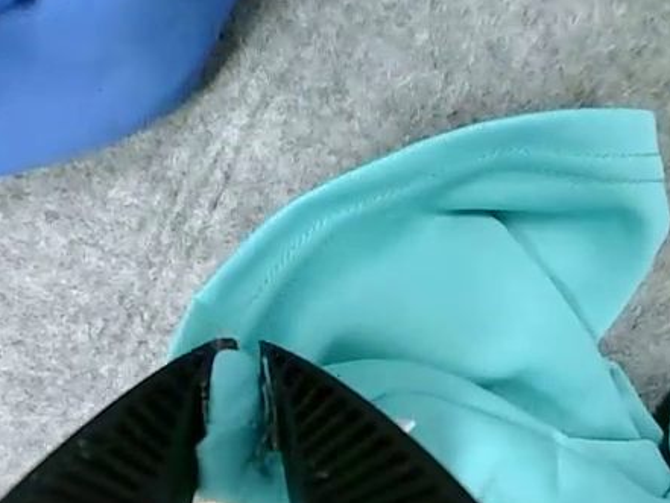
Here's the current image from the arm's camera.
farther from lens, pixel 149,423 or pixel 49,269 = pixel 49,269
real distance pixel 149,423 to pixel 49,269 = 12.5cm
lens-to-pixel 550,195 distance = 18.5cm
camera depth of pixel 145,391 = 11.4cm
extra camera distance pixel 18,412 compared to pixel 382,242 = 4.9cm
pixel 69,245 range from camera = 21.0cm
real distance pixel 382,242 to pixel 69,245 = 10.0cm
